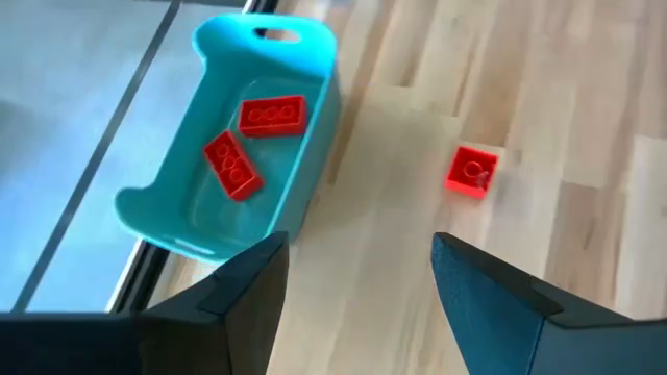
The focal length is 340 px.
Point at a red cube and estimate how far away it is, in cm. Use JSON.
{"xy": [469, 180], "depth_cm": 25.9}
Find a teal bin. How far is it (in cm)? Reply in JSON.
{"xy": [179, 213], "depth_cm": 31.8}
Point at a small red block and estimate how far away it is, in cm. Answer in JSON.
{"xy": [240, 178], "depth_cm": 30.6}
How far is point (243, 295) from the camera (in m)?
0.07
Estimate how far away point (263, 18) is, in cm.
28.7
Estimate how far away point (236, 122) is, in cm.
34.9
